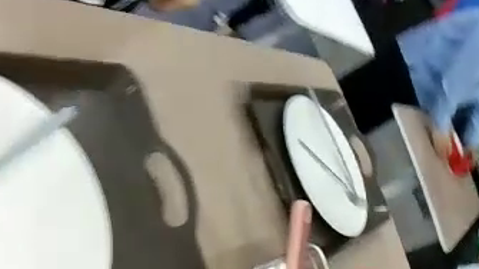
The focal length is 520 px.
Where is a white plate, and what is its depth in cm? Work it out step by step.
Pixel: (303, 126)
Endpoints: (295, 96), (356, 235)
Size in the image = √((356 − 295)² + (235 − 96)²) = 152 px
Real size ≈ 27.2 cm
Distance = focal length × real size / size in the image = 520 × 27.2 / 152 = 93.1 cm
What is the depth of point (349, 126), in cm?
108.7
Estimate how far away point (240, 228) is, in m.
0.656
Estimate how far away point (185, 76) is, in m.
0.700
